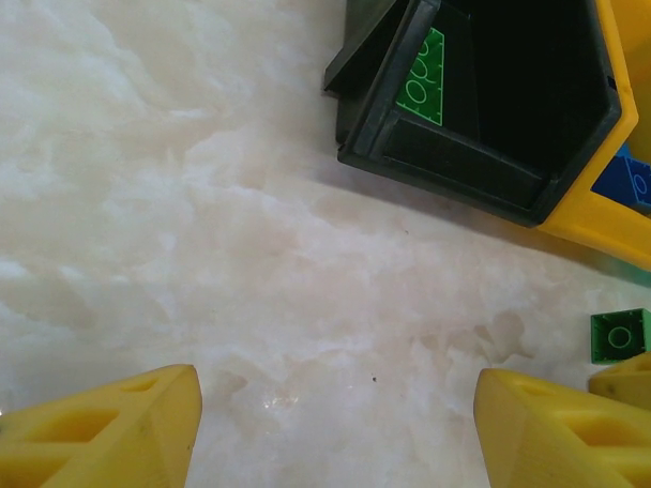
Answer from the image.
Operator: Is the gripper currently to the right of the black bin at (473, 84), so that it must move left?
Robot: No
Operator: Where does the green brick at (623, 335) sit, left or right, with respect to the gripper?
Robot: Should be right.
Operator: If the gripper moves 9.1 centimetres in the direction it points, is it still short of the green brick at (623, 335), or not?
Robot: Yes
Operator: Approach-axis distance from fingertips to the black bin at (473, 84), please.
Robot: 22.2 centimetres from the fingertips.
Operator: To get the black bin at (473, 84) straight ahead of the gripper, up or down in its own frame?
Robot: The gripper should go up.
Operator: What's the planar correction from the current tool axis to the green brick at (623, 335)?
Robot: You'd move 17.3 centimetres right and 9.3 centimetres down.
